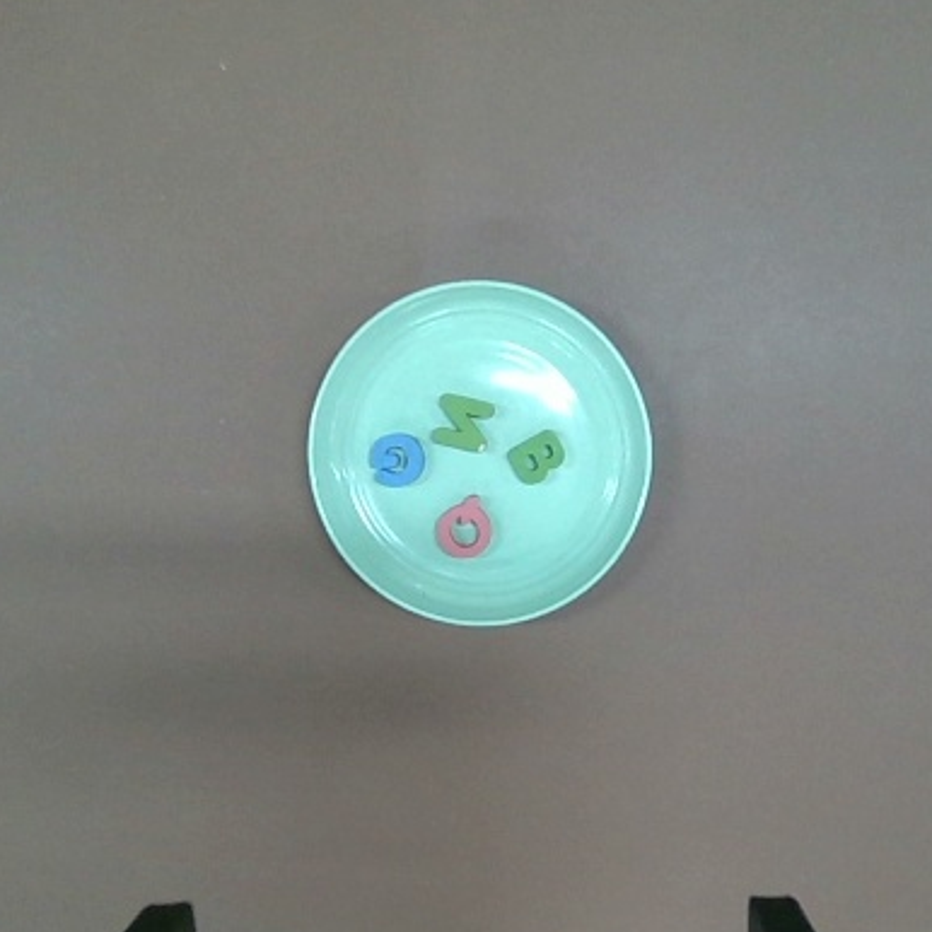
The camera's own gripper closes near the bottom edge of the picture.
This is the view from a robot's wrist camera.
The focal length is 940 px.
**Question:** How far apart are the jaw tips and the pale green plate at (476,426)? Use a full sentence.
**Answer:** Measured at the fingertips, my distance to the pale green plate at (476,426) is 0.422 m.

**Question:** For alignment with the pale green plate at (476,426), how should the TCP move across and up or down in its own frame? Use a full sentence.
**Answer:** The alignment correction needed for the pale green plate at (476,426) in the end effector's frame is 0.019 m left and 0.103 m up.

